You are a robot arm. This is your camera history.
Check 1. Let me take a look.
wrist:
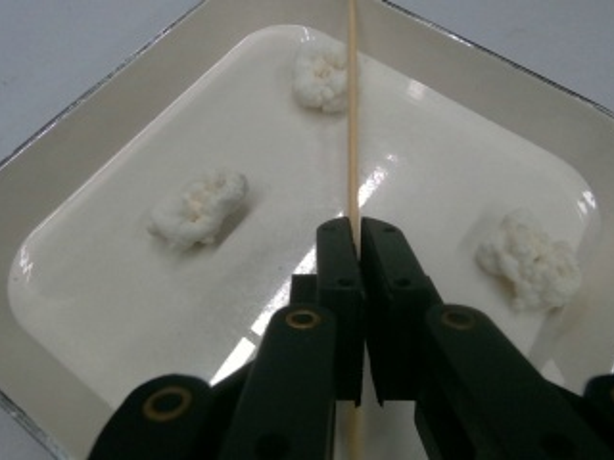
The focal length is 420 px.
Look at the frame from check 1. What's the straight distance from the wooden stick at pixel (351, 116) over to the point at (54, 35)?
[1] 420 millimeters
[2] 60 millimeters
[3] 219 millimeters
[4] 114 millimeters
[4] 114 millimeters
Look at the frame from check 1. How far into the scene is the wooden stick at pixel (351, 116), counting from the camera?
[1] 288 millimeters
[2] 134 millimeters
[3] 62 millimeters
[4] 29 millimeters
[2] 134 millimeters
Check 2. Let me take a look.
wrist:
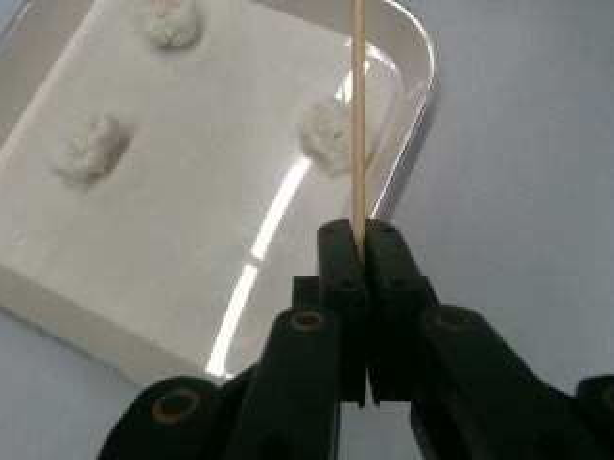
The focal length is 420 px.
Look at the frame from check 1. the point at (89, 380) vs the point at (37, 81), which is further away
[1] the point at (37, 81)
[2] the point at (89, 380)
[1] the point at (37, 81)
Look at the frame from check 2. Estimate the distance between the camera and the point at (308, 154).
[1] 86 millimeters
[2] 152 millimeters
[2] 152 millimeters
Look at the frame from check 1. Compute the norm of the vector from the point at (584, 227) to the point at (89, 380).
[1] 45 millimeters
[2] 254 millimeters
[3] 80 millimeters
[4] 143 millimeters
[4] 143 millimeters
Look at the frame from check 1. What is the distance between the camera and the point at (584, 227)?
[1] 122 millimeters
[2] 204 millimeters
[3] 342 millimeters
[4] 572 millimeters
[1] 122 millimeters
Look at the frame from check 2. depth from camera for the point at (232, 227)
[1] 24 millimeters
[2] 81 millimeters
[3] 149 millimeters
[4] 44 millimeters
[3] 149 millimeters
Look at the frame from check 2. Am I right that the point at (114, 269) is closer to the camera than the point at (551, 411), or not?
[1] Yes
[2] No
[2] No
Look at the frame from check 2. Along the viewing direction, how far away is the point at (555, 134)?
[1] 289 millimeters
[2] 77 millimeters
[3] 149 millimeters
[3] 149 millimeters
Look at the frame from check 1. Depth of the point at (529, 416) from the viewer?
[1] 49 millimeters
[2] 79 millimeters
[1] 49 millimeters
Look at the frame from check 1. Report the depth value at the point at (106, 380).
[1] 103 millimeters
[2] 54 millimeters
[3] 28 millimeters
[1] 103 millimeters
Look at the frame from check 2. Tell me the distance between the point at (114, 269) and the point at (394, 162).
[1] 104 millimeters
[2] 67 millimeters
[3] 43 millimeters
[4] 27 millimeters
[1] 104 millimeters
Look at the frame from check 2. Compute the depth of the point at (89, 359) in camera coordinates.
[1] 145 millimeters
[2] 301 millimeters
[1] 145 millimeters
